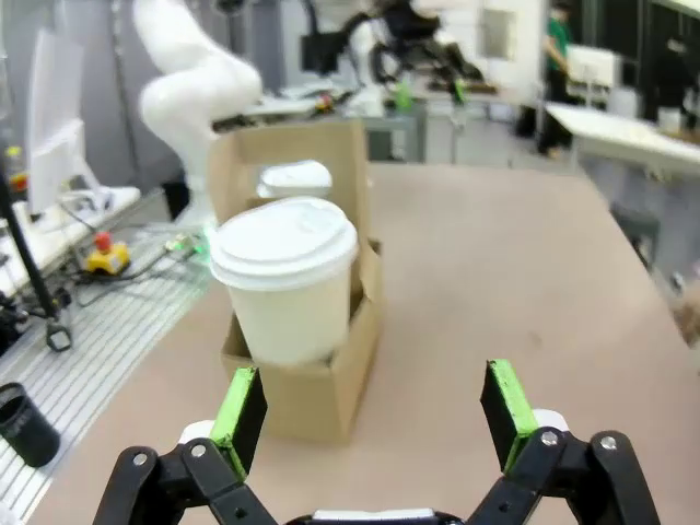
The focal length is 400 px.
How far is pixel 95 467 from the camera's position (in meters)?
0.27

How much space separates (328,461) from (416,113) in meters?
2.13

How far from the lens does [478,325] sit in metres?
0.40

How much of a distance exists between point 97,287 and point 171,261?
0.18 metres

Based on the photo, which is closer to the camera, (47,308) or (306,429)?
(306,429)

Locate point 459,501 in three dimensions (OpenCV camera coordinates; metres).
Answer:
(0.078, 0.163, 0.242)

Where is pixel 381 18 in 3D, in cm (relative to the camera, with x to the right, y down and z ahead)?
(4.3, -35.3, 47.8)

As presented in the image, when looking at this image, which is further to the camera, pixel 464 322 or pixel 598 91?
pixel 598 91

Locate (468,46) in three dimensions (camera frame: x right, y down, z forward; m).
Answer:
(1.802, -3.414, 5.216)

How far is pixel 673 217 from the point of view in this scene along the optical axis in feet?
8.70

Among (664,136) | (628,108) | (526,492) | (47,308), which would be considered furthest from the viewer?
(628,108)

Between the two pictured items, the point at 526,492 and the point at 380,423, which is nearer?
the point at 526,492

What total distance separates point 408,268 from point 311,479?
0.30 metres

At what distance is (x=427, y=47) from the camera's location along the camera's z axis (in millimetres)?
499

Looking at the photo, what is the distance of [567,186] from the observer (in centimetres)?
72.7

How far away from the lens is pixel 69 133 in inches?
31.31

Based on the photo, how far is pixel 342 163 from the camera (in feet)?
0.85

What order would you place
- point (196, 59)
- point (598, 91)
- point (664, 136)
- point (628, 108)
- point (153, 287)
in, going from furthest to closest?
point (598, 91), point (628, 108), point (664, 136), point (153, 287), point (196, 59)

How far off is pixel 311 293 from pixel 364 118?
6.556 ft

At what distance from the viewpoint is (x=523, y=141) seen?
4286mm

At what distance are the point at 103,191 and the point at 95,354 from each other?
0.56 meters

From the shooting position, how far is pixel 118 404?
0.33 meters

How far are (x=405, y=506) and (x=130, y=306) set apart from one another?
2.217 ft
